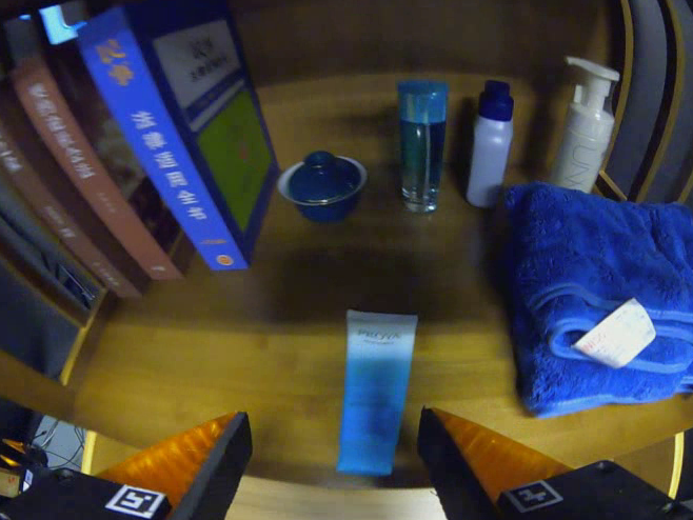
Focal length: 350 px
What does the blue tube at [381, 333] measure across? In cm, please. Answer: 3.8 cm
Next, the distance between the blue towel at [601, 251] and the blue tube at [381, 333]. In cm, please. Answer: 16.6 cm
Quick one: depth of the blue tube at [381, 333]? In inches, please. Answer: 9.2 in
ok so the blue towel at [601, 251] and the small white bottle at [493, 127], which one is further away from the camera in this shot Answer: The small white bottle
